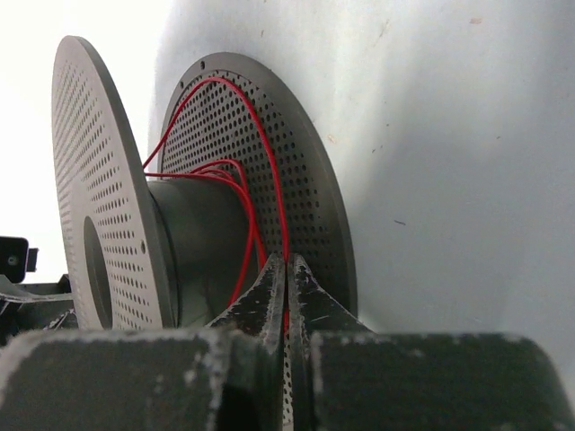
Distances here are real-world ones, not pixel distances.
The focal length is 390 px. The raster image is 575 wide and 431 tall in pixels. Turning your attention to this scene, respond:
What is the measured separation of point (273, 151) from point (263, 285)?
61 mm

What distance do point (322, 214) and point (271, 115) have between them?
0.145 ft

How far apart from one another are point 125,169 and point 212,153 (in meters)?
0.095

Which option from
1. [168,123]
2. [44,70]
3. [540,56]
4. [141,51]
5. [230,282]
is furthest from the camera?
[44,70]

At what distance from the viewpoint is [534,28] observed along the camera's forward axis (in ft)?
0.250

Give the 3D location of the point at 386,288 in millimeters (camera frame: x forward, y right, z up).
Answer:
(118, 30, -22)

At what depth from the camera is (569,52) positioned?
0.072 metres

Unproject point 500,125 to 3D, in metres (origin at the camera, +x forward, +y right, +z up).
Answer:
(0.084, 0.047, 0.020)

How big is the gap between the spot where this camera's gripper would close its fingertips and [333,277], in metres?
0.025

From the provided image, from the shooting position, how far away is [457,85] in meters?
0.091

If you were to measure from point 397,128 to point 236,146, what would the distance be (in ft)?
0.277

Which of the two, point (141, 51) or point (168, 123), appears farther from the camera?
point (141, 51)

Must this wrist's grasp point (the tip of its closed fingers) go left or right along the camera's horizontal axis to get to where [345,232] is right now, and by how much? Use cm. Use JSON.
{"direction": "right", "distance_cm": 1.9}

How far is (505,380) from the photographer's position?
32 millimetres

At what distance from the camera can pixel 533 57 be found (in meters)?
0.077

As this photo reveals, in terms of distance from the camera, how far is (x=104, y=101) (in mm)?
105

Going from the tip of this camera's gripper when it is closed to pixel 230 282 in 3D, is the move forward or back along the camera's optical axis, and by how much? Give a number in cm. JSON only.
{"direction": "forward", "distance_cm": 2.0}

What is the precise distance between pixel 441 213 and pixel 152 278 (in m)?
0.077

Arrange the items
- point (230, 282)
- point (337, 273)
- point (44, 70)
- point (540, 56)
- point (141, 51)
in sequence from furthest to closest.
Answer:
point (44, 70) > point (141, 51) > point (230, 282) > point (337, 273) > point (540, 56)

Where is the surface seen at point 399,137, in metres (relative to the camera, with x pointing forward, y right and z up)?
(0.106, 0.031, 0.021)

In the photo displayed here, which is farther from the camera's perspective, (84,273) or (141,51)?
(141,51)

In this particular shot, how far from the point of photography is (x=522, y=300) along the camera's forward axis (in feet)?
0.279

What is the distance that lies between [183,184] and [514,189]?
0.441 ft

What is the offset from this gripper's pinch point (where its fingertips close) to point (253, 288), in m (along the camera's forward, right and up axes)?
(-0.044, -0.009, -0.002)

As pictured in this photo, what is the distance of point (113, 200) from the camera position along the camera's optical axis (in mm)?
116

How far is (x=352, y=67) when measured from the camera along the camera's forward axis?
0.382 ft

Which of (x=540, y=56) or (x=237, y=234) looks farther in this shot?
(x=237, y=234)
